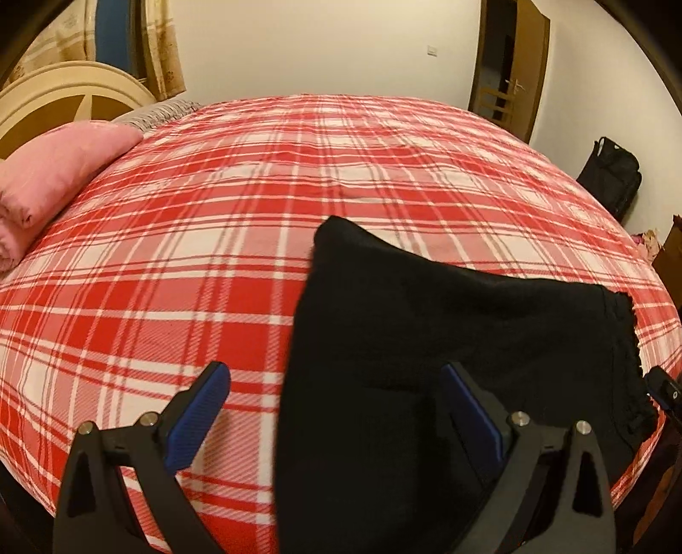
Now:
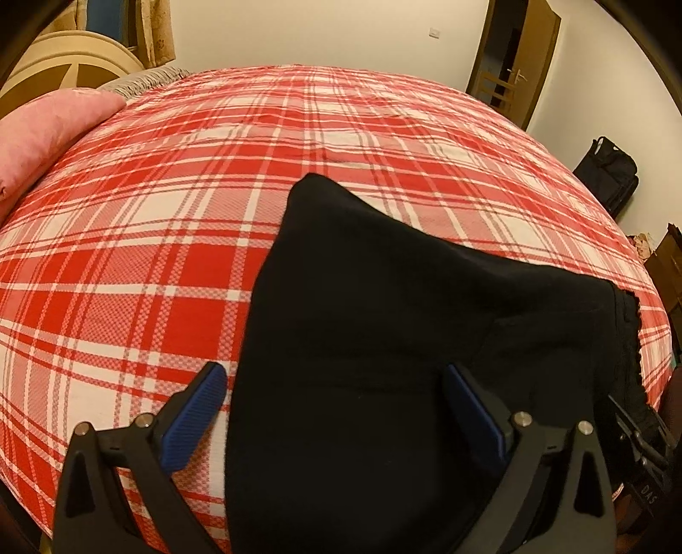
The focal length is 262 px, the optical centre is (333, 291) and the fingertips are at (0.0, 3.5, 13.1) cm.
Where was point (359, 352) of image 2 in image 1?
[381, 361]
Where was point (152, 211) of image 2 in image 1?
[192, 247]
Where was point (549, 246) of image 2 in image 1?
[547, 259]
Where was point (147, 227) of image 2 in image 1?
[189, 261]
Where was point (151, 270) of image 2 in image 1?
[199, 300]
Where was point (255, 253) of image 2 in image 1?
[290, 284]
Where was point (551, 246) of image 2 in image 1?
[549, 259]
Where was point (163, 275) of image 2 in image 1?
[211, 304]
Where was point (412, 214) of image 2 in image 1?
[421, 244]
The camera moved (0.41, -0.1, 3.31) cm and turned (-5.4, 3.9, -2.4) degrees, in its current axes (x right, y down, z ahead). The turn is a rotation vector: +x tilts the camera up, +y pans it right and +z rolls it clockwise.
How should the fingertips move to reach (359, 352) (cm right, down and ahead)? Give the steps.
Same point in image 1: (381, 361)
Lens distortion: too large to triangulate
Estimated depth ≈ 10.9 cm
Right of the camera = (x − centre x) × depth ÷ focal length = (359 − 333) × 10.9 ÷ 262 = 1.1 cm
Down from the camera = (y − centre y) × depth ÷ focal length = (352 − 291) × 10.9 ÷ 262 = 2.5 cm
From the fingertips = (right, down, depth) − fingertips = (1.1, 2.5, 10.9) − (0.0, 3.5, 13.1) = (1.1, -1.0, -2.2) cm
Between the fingers? maybe
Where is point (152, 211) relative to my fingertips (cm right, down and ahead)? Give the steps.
Same point in image 1: (192, 247)
Lens distortion: too large to triangulate
Estimated depth ≈ 17.2 cm
Right of the camera ≈ -15.0 cm
Down from the camera ≈ -6.6 cm
From the fingertips = (right, down, depth) − fingertips = (-15.0, -6.6, 17.2) − (0.0, 3.5, 13.1) = (-15.0, -10.1, 4.1) cm
Between the fingers? no
